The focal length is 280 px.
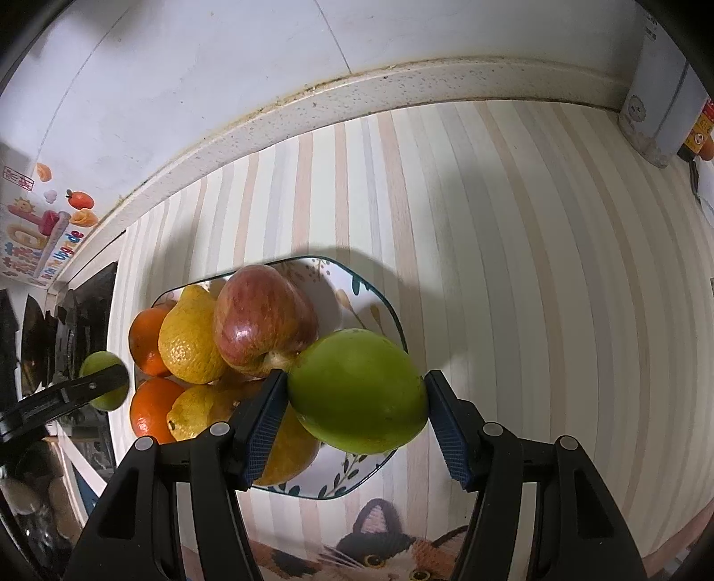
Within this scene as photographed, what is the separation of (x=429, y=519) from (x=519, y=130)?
0.32 metres

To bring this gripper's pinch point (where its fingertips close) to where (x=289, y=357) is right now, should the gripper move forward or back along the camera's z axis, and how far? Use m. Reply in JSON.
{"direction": "forward", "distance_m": 0.022}

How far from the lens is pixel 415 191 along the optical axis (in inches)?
7.72

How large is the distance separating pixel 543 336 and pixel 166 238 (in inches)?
15.98

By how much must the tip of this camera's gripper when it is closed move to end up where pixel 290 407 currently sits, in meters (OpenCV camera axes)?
(-0.035, 0.017, 0.005)

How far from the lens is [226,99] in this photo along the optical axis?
7.77 inches

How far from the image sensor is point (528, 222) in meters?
0.16

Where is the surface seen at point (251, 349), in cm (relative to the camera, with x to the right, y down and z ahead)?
(-5.5, 2.4, 13.9)

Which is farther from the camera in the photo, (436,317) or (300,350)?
(436,317)

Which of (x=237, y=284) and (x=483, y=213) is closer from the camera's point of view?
(x=237, y=284)

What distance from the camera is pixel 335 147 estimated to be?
23.0cm

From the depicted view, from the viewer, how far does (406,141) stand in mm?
208

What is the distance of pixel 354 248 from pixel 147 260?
303 mm

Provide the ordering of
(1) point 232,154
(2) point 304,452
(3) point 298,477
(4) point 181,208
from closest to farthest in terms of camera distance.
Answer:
(2) point 304,452 → (3) point 298,477 → (1) point 232,154 → (4) point 181,208

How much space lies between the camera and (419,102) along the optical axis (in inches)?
8.37

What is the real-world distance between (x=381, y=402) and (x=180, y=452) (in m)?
0.07

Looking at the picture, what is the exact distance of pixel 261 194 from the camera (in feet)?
0.81

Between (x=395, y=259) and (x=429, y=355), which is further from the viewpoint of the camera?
(x=395, y=259)

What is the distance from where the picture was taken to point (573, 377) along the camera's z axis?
0.14 meters

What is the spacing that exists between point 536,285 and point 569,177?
106mm

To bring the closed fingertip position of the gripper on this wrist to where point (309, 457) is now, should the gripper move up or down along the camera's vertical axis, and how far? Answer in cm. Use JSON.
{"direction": "down", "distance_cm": 5.1}

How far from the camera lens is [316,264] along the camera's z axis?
0.18 metres

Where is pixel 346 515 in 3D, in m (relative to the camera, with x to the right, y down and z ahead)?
(-0.006, 0.157, 0.161)

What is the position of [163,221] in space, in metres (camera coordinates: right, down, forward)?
(-0.264, -0.113, 0.303)

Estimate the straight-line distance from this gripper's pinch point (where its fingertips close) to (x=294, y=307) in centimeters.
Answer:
5.2

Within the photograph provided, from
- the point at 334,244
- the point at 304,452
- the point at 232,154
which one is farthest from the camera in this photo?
the point at 232,154

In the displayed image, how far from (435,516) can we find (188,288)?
24.2 centimetres
